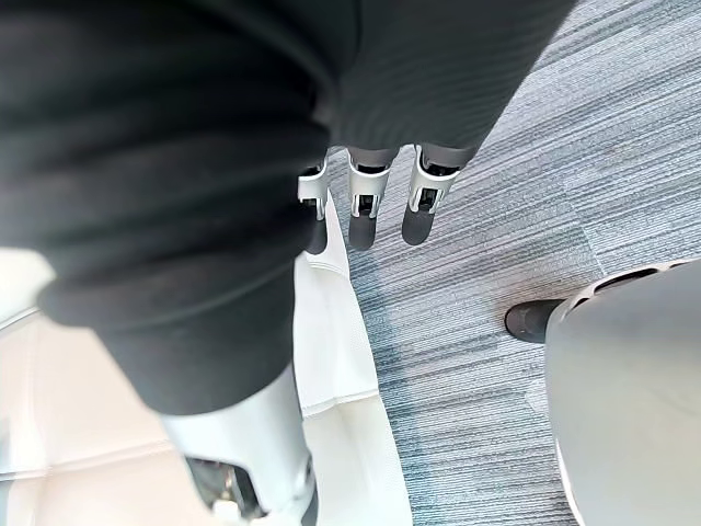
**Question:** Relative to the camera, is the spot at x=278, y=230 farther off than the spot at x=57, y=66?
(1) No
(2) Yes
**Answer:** 2

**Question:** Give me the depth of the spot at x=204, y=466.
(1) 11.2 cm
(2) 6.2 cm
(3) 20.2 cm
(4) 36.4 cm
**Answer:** 2

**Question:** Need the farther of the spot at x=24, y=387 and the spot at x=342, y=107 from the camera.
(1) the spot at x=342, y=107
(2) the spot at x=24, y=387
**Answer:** 2

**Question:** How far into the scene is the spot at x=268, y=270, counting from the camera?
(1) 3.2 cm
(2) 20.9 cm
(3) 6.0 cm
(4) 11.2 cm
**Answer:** 3

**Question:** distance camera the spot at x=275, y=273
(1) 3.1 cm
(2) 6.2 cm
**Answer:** 2

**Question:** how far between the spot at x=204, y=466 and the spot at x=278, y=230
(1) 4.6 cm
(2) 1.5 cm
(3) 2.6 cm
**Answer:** 1

